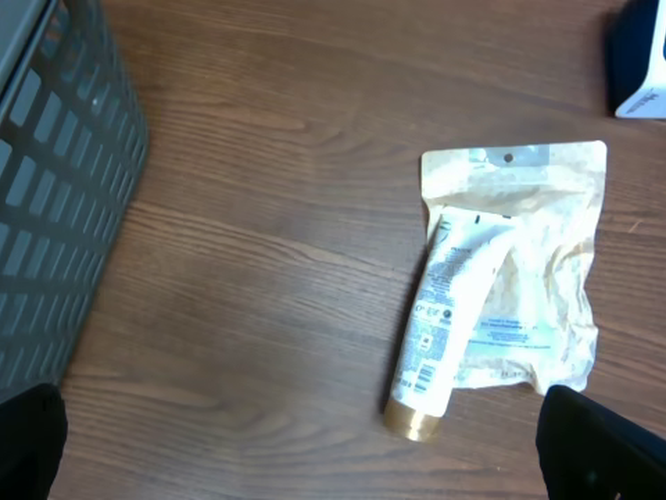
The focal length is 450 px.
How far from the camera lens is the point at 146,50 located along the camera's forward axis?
455 millimetres

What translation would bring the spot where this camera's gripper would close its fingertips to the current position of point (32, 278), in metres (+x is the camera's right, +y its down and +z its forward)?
(-0.183, -0.016, 0.176)

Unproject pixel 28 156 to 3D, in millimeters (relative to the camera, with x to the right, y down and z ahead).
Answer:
(-160, -49, 222)

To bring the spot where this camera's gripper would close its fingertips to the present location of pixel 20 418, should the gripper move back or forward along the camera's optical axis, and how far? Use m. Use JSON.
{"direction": "back", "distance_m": 0.020}

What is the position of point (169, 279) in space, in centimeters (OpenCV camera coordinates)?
(-15.9, 2.9, 42.5)

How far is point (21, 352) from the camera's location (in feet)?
0.948

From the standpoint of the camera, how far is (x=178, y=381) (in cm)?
41.3

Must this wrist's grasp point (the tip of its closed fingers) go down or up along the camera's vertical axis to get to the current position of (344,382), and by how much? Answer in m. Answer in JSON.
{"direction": "down", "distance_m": 0.091}

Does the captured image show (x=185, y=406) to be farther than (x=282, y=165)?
No

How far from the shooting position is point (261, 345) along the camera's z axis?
425 mm

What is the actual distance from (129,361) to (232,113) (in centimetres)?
26.5

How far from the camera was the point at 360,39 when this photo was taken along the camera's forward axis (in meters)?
0.481

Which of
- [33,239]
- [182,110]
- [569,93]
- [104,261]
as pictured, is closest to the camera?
[33,239]

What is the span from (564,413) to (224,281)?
1.232ft

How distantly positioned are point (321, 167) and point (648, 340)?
0.365 meters

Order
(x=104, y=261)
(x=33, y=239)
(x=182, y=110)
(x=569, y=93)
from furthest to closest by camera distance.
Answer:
(x=569, y=93)
(x=182, y=110)
(x=104, y=261)
(x=33, y=239)

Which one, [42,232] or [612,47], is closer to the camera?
[42,232]

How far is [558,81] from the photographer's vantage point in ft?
1.629

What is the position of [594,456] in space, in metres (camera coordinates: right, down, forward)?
(0.042, 0.033, 0.076)

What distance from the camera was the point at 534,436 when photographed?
0.301 ft

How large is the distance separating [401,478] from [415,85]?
0.389 meters

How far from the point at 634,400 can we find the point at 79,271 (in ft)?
1.713

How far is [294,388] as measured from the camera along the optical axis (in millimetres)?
423

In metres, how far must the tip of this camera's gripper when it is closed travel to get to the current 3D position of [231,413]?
0.352

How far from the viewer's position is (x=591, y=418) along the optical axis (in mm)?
78

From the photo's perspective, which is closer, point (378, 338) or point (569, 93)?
point (378, 338)

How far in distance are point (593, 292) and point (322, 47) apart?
37.1cm
